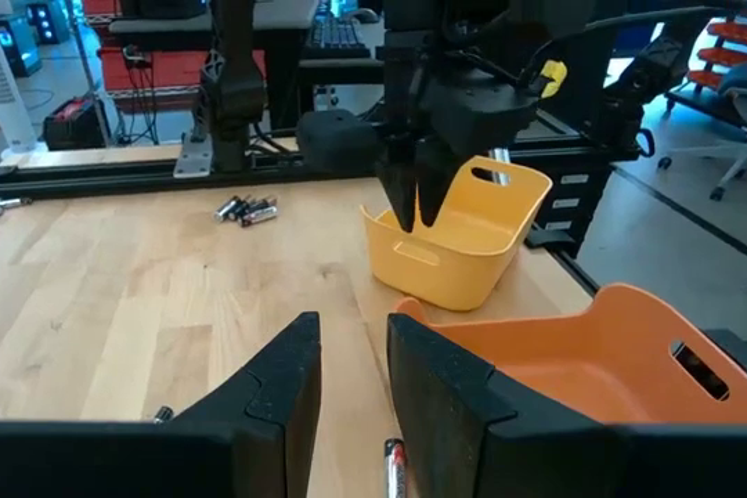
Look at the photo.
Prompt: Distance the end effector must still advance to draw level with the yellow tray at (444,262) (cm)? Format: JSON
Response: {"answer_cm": 27.0}

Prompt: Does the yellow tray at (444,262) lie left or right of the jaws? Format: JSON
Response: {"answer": "right"}

